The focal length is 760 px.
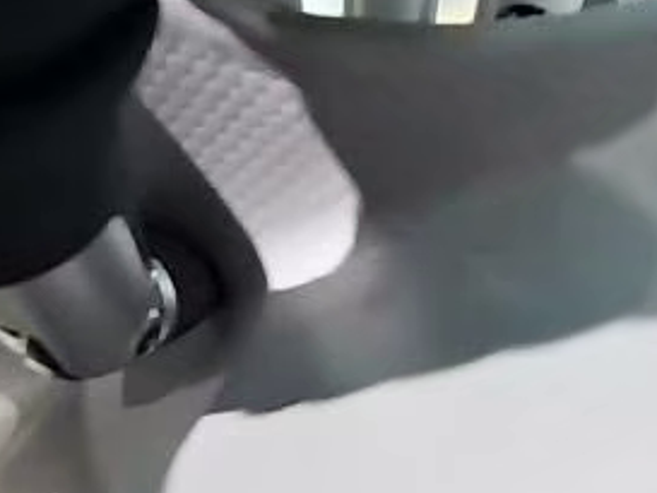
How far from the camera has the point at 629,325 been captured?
10.2cm

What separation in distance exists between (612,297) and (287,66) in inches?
2.14

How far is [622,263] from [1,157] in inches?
3.24

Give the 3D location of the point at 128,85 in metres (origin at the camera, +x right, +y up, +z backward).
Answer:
(-0.019, 0.015, -0.071)

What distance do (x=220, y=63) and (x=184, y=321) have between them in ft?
0.143

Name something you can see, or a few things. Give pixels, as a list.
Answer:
- slipper [605, 429]

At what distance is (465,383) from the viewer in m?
0.104

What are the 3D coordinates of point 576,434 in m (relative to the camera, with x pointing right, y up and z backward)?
(0.030, -0.023, -0.095)

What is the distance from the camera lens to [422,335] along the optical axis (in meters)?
0.111

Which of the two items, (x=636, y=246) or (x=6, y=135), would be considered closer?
(x=6, y=135)

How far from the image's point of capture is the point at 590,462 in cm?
9.2

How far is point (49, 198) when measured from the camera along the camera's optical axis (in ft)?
0.239

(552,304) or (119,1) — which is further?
(552,304)

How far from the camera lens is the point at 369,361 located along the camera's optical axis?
113 mm

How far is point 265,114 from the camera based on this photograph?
0.106 m

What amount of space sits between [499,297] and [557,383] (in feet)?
0.051

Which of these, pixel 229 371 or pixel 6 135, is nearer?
pixel 6 135

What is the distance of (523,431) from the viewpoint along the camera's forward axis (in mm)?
97
